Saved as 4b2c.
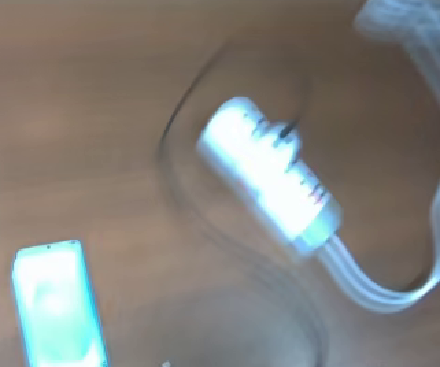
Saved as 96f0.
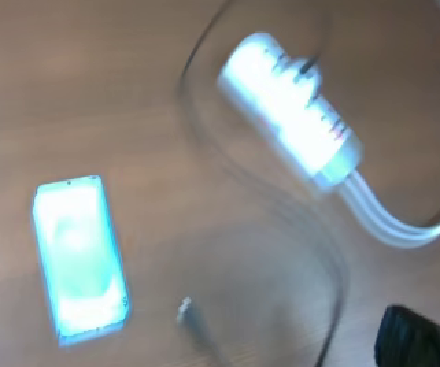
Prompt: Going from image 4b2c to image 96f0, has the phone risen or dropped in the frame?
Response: risen

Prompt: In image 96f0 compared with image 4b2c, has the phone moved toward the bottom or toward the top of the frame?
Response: toward the top

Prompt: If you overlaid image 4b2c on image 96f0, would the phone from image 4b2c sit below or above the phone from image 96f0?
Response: below

